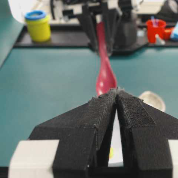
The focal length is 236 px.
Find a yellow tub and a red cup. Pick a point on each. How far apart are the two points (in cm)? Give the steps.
Yellow tub: at (38, 25), depth: about 77.8 cm
Red cup: at (155, 30), depth: about 80.6 cm
Gap in the image plane: about 39.2 cm
Depth gap = 80.6 - 77.8 = 2.8 cm
Total distance = sqrt(gap in the image plane^2 + depth gap^2) = sqrt(39.2^2 + 2.8^2) = 39.3 cm
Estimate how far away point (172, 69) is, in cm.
67.5
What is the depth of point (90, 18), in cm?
30.9
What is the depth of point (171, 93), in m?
0.587
